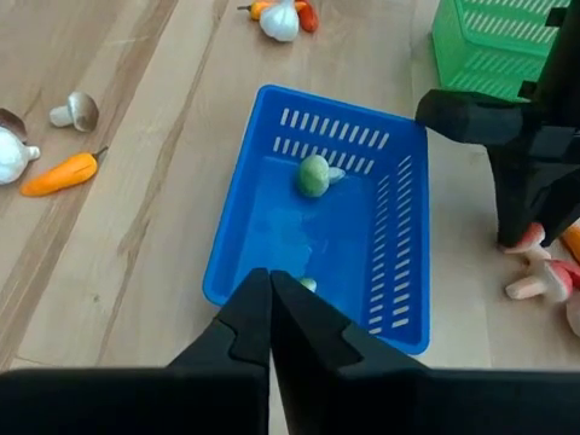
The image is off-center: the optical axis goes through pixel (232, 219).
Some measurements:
### Determine where the garlic bulb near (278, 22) lies with respect to the gripper's fingertips, reporting x, y, z in cm with camera axes x right, y down, z forward.
(2.9, -19.6, 24.1)

### vector from the fingertips to the orange carrot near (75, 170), camera axes (x right, y down, z forward), in cm?
(-11.9, -5.2, 15.9)

### Relative to the point where the closed fingertips meet, find the position of the mushroom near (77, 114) along the camera axes x right, y down, z forward. Give the answer in cm.
(-12.1, -9.4, 17.0)

